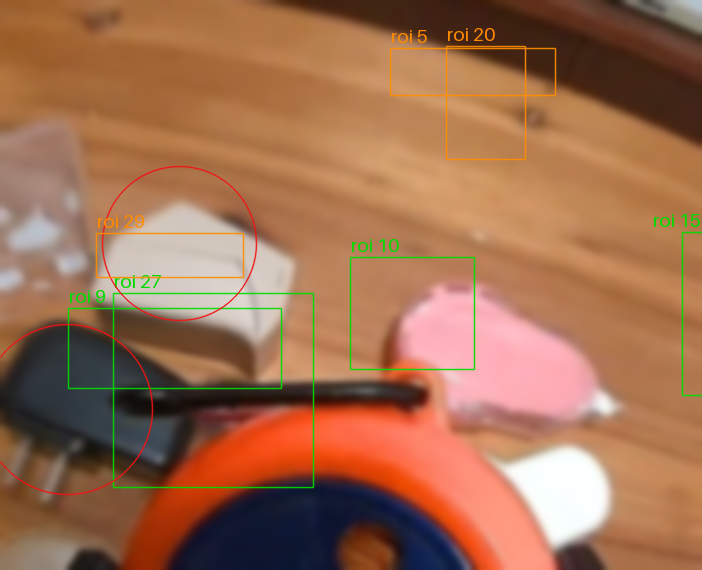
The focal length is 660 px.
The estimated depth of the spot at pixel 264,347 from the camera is 19.1 centimeters.
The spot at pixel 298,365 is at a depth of 20.8 centimeters.
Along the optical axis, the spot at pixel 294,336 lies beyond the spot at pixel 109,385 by 4.3 centimeters.
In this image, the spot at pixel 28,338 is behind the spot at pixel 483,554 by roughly 9.2 centimeters.
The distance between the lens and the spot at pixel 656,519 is 20.0 centimeters.
